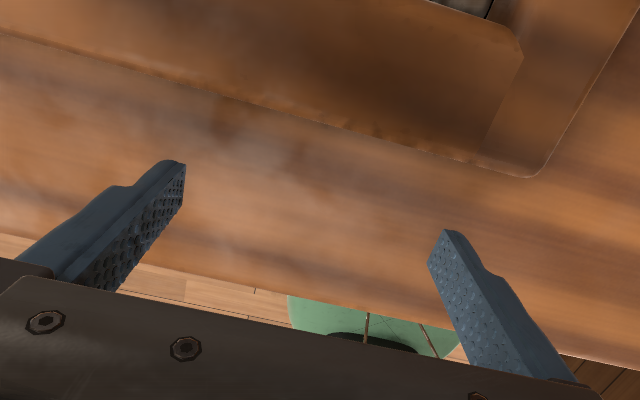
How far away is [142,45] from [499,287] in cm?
14.6

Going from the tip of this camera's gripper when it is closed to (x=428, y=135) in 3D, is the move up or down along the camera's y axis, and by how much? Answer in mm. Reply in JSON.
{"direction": "up", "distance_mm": 31}

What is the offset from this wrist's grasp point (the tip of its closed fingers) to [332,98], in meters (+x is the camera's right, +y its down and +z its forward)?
(0.007, -0.044, -0.026)

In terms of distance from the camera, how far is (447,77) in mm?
123

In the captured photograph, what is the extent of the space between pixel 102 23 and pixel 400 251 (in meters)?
0.166

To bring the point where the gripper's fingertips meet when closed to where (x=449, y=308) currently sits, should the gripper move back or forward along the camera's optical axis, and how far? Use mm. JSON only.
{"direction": "back", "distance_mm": 18}

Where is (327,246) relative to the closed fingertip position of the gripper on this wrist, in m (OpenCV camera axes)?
(0.006, 0.018, 0.043)

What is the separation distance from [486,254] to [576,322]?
0.084 meters

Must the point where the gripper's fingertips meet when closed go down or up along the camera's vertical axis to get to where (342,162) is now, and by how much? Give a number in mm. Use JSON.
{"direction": "up", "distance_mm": 26}

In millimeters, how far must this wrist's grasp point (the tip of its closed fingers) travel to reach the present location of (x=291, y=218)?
37

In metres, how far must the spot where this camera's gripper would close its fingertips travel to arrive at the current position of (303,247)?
0.048

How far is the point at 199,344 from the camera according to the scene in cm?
5.6

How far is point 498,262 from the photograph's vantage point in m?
0.200

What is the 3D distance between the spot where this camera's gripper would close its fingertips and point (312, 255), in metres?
0.051

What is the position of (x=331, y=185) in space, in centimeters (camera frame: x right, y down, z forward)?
(0.6, -0.7, 17.9)

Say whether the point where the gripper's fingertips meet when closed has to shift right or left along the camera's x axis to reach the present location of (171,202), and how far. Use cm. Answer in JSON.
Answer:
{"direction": "left", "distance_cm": 5.3}

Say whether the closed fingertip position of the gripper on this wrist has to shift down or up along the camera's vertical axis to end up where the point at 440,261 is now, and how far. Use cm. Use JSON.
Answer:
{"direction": "down", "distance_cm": 1.9}

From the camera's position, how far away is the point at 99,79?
6.16 inches

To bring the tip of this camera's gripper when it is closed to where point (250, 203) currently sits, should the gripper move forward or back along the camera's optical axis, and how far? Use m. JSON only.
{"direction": "forward", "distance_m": 0.031}

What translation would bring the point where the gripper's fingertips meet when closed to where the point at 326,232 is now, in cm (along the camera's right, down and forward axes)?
(0.6, 1.0, 3.9)
